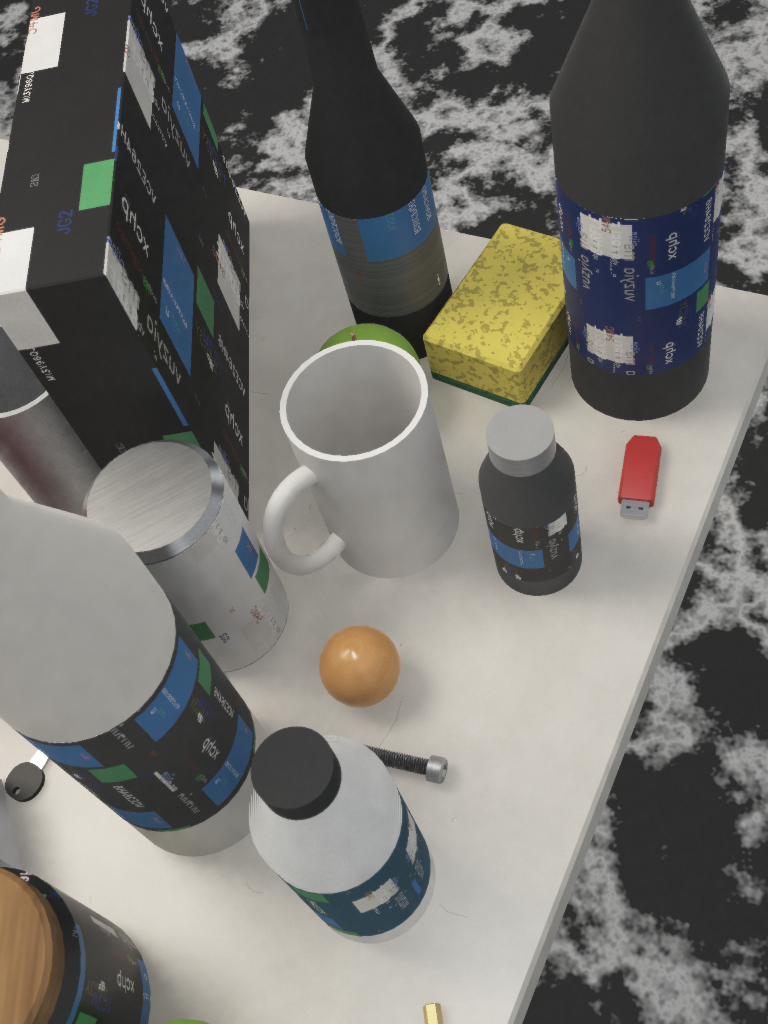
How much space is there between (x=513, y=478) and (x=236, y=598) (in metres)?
0.143

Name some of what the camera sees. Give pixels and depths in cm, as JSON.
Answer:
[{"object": "bottle", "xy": [371, 177], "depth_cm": 56.9}]

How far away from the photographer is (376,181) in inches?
22.49

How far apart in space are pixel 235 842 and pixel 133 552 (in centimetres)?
19.2

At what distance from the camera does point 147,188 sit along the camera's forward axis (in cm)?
54.8

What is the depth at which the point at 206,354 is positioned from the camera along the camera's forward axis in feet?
2.001

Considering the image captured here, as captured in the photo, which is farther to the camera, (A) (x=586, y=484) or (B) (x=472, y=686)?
(A) (x=586, y=484)

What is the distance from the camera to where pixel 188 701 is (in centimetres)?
45.5

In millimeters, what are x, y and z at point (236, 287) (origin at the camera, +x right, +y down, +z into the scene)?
(-90, -137, 705)

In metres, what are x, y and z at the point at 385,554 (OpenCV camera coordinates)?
(0.001, 0.022, 0.589)

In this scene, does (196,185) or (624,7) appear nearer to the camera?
(624,7)

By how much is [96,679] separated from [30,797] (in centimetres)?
21.4

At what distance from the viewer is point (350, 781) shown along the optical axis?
0.422 metres

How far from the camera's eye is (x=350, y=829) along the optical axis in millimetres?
421

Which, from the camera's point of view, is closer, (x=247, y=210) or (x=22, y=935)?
(x=22, y=935)

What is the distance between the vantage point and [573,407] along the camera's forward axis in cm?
64.7

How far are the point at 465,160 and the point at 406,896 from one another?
1412 mm

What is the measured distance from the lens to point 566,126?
49.1 cm
